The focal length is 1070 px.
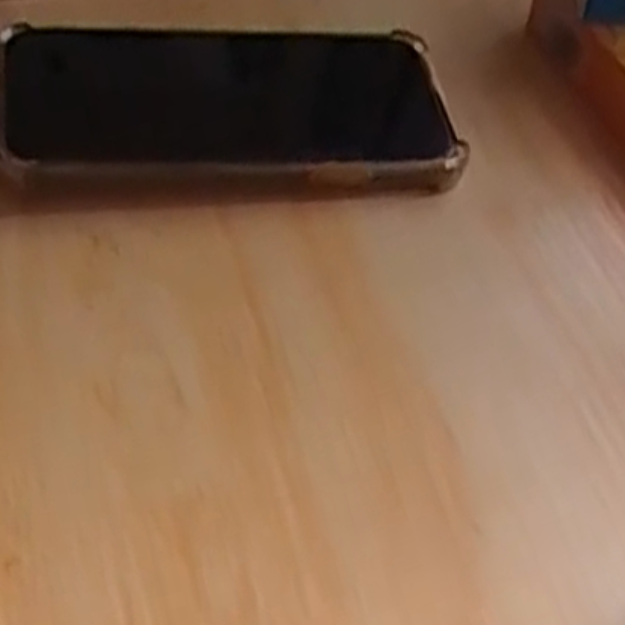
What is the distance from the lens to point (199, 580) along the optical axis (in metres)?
0.26

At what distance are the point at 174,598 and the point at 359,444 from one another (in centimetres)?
7.6

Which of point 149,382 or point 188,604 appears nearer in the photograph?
point 188,604

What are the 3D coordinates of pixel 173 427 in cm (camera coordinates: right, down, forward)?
(-3.9, 3.2, 29.5)

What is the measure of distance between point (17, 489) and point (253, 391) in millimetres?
75

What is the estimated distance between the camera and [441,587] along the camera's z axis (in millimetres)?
274

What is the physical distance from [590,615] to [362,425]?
0.275ft

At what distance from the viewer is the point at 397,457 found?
1.009 ft

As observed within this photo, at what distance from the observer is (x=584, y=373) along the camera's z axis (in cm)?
33.5

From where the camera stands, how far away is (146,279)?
340mm

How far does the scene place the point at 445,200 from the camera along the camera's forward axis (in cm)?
38.8

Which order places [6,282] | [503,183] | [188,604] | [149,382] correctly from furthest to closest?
[503,183], [6,282], [149,382], [188,604]

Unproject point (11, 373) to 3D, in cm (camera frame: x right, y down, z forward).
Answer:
(-8.9, 1.8, 31.3)

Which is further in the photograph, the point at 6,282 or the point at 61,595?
the point at 6,282

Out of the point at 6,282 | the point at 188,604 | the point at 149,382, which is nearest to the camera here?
the point at 188,604

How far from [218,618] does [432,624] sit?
5.4 centimetres

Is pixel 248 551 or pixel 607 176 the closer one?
pixel 248 551

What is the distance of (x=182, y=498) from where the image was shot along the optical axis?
0.911 ft

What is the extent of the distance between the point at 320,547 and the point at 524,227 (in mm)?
159

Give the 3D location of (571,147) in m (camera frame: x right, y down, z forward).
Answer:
(0.095, -0.060, 0.410)

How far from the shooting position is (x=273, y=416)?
31.3 cm

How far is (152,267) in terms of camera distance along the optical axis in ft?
1.13

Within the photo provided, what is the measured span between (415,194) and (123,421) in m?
0.15
